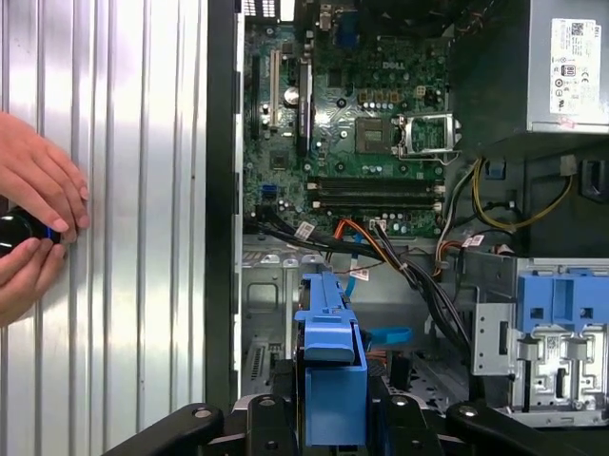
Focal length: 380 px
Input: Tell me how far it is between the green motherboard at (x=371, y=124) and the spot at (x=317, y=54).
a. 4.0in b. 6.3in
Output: a. 4.0in
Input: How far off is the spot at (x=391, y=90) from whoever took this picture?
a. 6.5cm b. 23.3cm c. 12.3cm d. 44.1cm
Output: d. 44.1cm
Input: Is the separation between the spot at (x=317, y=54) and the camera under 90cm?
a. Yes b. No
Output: a. Yes
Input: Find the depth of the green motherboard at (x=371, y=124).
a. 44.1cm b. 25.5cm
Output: a. 44.1cm
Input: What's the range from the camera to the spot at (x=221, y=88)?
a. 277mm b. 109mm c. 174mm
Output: a. 277mm
